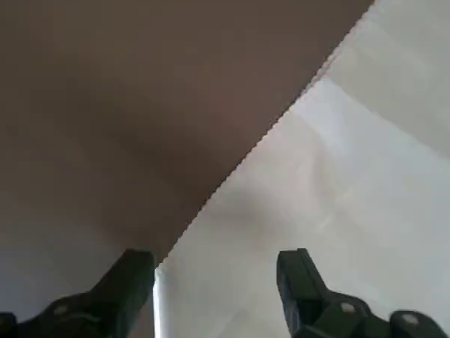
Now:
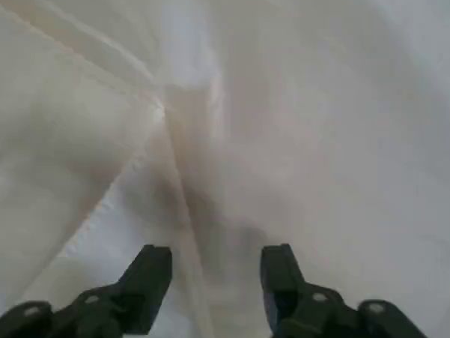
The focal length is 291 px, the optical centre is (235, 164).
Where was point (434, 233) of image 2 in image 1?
out of view
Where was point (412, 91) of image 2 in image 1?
out of view
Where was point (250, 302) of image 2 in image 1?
out of view
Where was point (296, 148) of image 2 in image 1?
out of view
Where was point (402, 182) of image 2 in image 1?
out of view
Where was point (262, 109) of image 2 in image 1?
out of view
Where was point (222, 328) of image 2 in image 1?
out of view
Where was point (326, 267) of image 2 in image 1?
out of view
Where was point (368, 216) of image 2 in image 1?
out of view
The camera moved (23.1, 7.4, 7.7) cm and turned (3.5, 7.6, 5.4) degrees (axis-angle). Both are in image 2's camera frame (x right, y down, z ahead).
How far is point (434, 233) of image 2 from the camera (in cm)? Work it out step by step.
In image 1: out of view, so can't triangulate
Estimated depth ≈ 22.5 cm
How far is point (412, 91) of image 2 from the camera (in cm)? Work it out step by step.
In image 1: out of view, so can't triangulate
Estimated depth ≈ 21.2 cm
